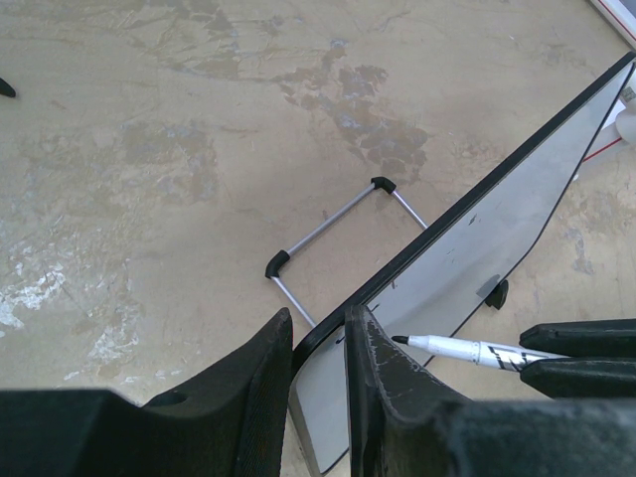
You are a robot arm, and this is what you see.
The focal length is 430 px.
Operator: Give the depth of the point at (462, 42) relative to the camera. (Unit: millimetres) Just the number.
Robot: 524
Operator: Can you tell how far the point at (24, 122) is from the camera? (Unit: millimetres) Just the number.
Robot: 352
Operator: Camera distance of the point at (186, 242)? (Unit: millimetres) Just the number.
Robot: 353
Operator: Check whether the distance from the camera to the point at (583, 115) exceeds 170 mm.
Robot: Yes
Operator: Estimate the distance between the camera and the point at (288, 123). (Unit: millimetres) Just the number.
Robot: 416
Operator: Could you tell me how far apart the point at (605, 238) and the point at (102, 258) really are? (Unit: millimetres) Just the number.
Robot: 523
